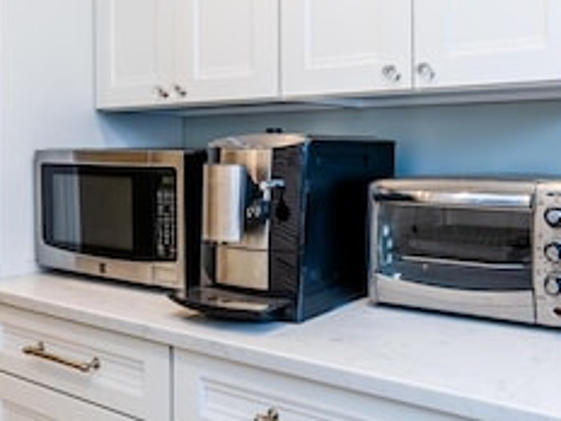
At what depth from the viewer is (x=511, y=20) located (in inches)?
43.8

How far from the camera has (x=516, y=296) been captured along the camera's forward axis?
1.16m

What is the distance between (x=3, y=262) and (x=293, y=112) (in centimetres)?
86

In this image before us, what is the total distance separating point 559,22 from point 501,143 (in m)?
0.46

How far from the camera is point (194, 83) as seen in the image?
167 centimetres

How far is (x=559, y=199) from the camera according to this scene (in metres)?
1.10

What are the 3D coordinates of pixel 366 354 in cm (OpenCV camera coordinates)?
(15, 23, 107)

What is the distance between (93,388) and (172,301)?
240 millimetres

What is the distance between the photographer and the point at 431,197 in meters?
1.26

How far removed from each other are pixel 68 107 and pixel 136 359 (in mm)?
852

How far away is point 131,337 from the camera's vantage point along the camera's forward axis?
4.52 feet

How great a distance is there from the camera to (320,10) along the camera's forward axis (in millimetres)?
1395

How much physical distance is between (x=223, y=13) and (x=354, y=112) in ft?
1.44

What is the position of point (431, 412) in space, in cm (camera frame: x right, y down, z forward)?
(22, 29, 93)

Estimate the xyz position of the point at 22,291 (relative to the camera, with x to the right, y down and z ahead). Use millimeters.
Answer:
(-600, 181, 1650)

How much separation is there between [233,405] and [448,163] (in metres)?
0.78

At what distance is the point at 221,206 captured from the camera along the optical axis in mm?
1299

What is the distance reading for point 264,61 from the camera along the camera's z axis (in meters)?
1.51
